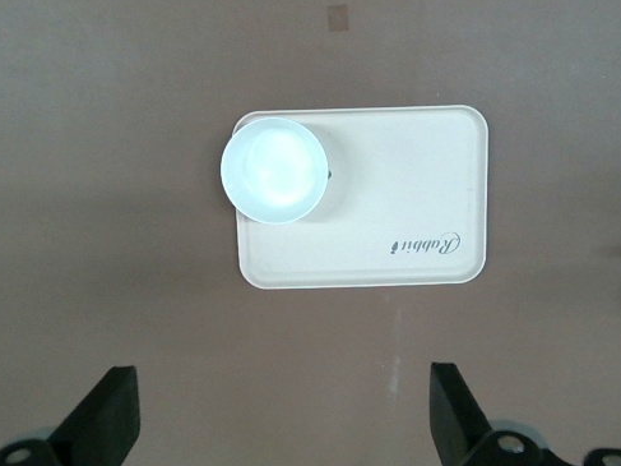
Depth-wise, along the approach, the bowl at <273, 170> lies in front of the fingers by 42.3 centimetres.
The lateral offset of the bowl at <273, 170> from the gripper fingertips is 4.2 centimetres to the left.
